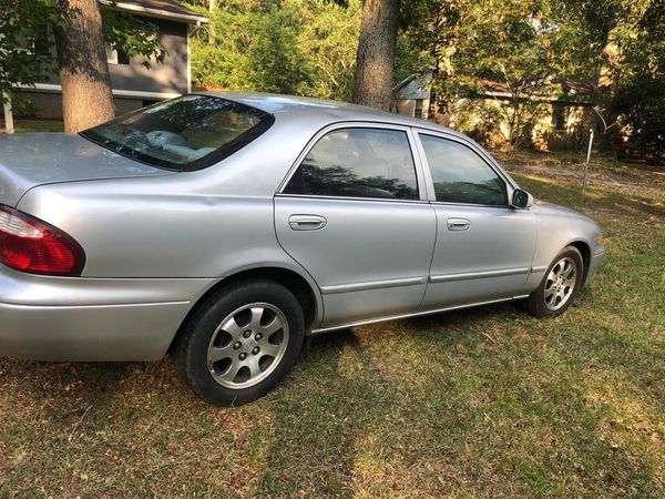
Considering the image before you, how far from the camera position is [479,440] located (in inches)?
115

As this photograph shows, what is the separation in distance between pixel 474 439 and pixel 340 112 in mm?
2039

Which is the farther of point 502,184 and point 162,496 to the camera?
point 502,184

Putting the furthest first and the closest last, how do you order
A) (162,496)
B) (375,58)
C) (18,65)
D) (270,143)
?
(375,58) > (18,65) > (270,143) > (162,496)

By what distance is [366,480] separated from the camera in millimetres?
2537

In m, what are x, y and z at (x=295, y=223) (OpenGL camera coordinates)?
(-0.19, 0.14, -2.85)

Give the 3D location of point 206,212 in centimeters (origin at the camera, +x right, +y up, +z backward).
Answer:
(-59, 17, -256)

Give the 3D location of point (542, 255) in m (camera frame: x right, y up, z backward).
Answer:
(1.68, -0.05, -4.37)

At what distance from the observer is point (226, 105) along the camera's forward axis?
329cm

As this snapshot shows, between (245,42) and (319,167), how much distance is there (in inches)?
1251

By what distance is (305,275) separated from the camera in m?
2.97

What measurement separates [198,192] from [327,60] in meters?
24.9

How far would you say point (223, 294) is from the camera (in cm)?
271

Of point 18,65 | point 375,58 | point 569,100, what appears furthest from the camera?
point 569,100

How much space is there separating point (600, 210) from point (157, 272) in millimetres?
10298

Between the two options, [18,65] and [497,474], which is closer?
[497,474]

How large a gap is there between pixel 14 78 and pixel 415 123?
4.68 meters

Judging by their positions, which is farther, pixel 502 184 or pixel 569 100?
pixel 569 100

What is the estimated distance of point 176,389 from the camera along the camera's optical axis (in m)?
3.02

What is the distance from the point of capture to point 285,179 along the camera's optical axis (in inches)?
113

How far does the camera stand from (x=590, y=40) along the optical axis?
19031mm

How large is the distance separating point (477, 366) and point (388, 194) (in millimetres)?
1347

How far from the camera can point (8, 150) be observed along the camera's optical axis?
2828mm
